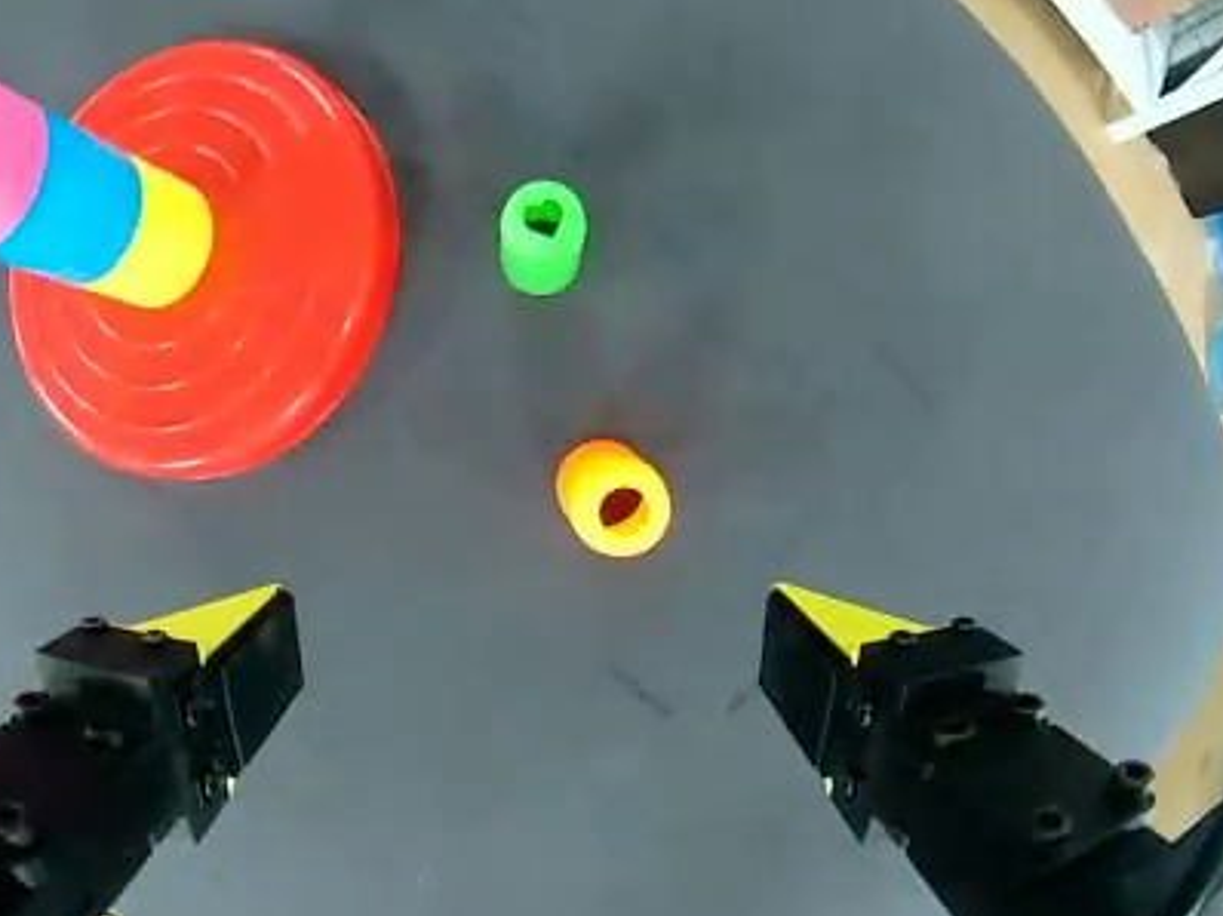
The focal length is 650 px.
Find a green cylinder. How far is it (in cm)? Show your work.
Location: (536, 235)
Opposite edges: (499, 238), (585, 238)
Span in the image = 585 − 499 = 86 px
Physical span ≈ 2.4 cm
Distance = focal length × physical span ÷ span in the image = 650 × 2.4 ÷ 86 = 18.1 cm
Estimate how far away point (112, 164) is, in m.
0.146
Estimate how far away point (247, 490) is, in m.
0.225
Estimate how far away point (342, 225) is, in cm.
20.9
